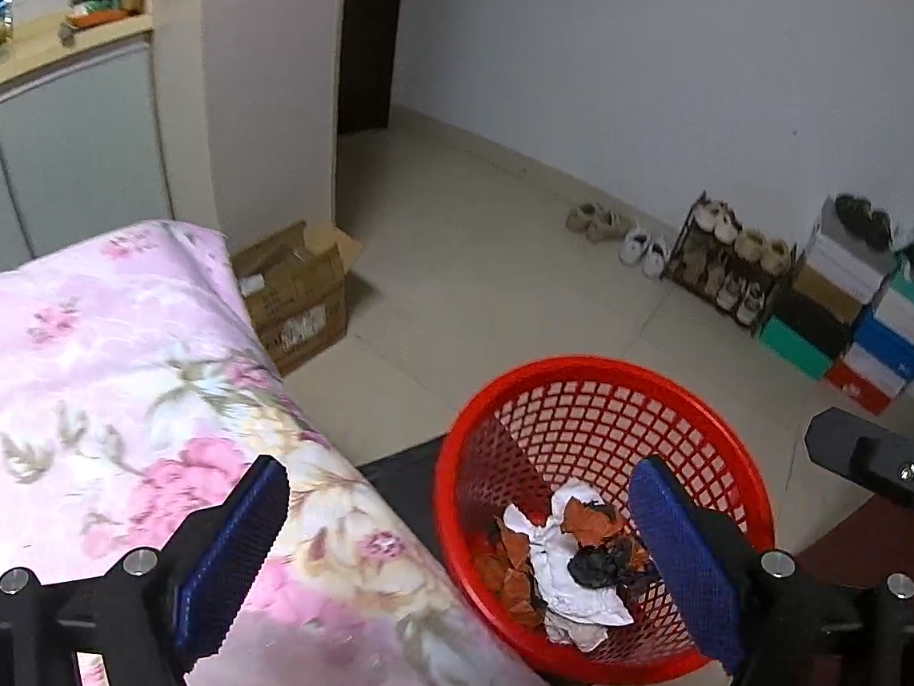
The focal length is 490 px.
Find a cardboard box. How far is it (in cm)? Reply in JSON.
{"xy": [295, 299], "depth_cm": 102.0}
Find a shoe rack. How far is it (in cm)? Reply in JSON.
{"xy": [729, 267], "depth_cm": 147.8}
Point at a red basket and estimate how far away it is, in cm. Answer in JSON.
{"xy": [737, 443], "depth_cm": 28.0}
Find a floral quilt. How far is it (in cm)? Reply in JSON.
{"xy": [55, 379], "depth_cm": 21.8}
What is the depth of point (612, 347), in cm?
134.3
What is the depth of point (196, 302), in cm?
28.7
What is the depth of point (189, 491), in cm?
19.3
